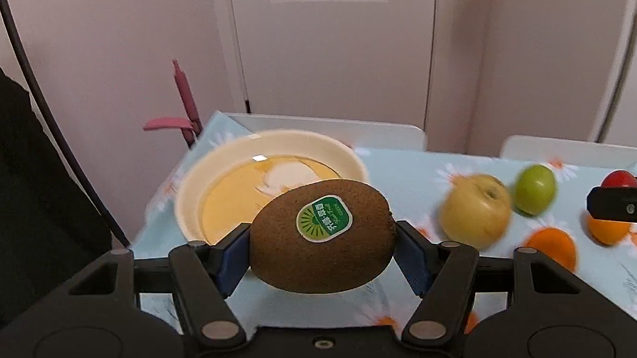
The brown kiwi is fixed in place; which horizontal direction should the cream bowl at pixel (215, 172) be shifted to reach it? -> right
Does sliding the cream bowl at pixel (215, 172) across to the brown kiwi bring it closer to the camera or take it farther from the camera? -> closer
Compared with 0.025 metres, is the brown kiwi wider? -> yes
